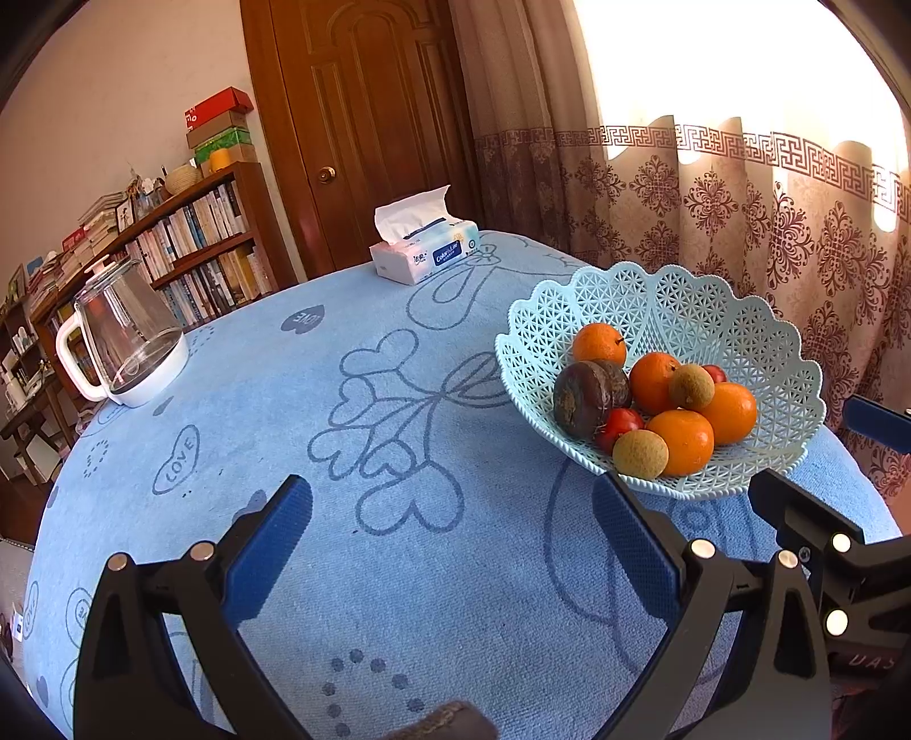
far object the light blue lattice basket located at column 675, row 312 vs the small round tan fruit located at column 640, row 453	the light blue lattice basket
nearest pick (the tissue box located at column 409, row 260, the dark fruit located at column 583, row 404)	the dark fruit
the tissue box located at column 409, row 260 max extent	5.9 inches
